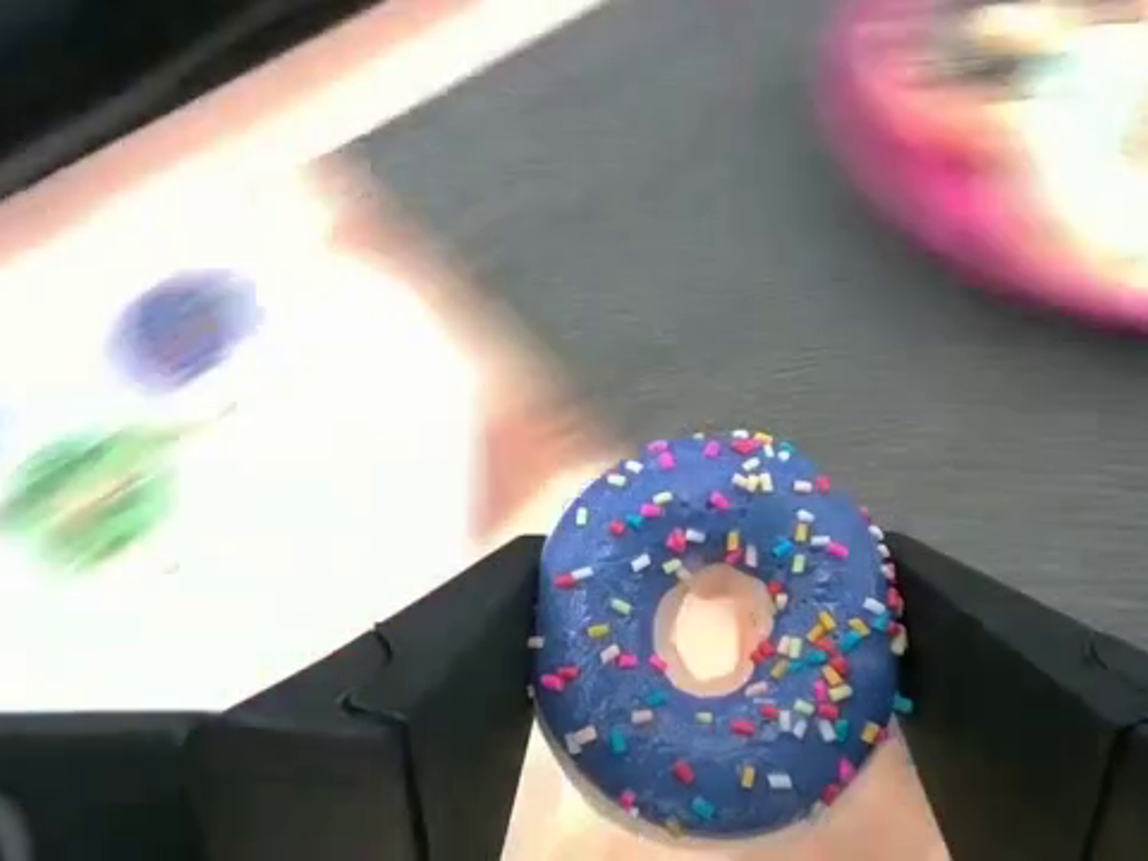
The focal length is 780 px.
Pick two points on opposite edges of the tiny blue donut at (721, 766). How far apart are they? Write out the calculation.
Physical size ≈ 4.3 cm
Edge pixels: (533, 658), (897, 615)
Size in the image = √((897 - 533)² + (658 - 615)²) = 367 px
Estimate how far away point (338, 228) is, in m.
0.265
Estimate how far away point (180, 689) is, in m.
0.177
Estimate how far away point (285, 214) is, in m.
0.269
